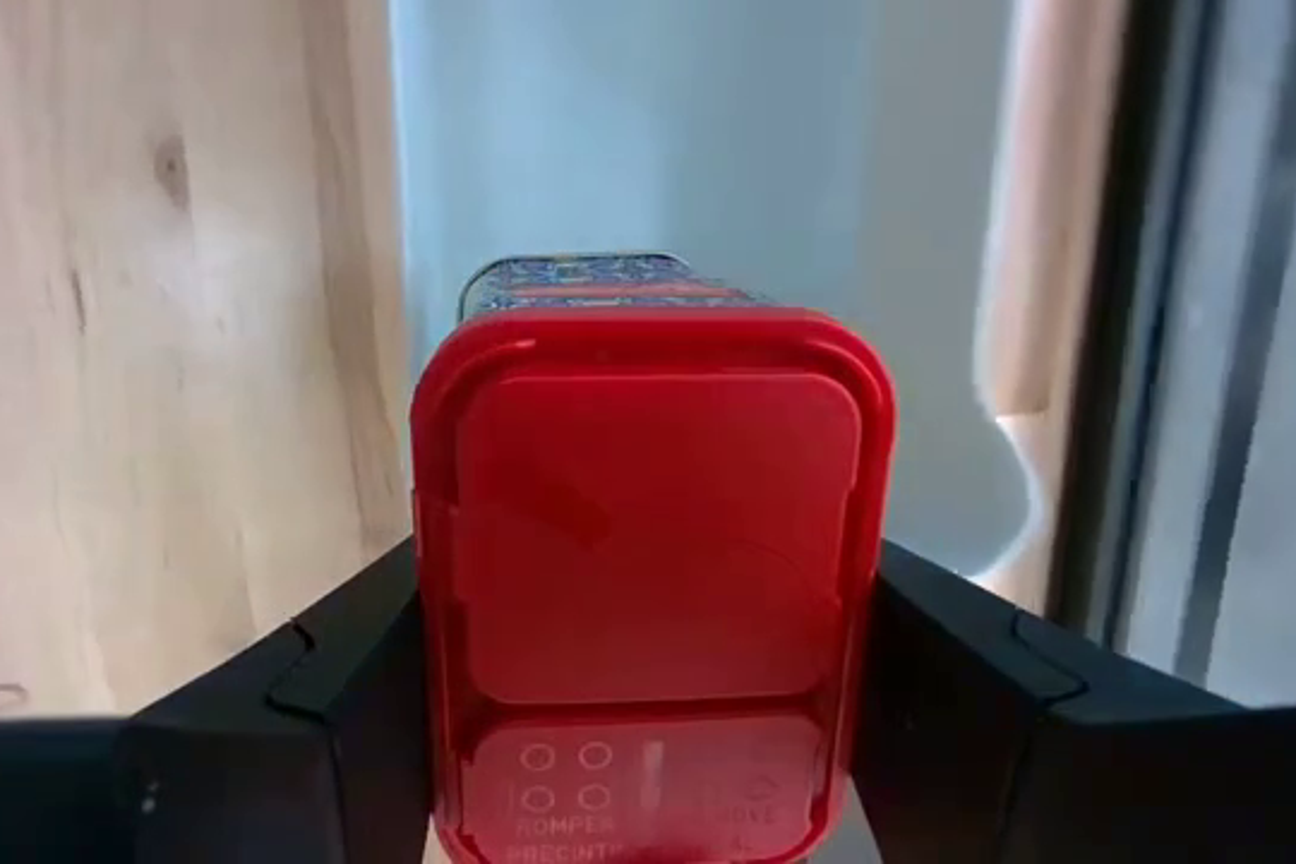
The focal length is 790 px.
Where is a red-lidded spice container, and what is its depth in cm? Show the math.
Location: (637, 598)
Opposite edges: (418, 561), (874, 561)
Apparent size = 874 - 418 = 456 px
True size ~ 4.5 cm
Distance = focal length * true size / apparent size = 790 * 4.5 / 456 = 7.8 cm
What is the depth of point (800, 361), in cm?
7.2
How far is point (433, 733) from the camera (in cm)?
8.4
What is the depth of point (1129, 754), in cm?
5.1
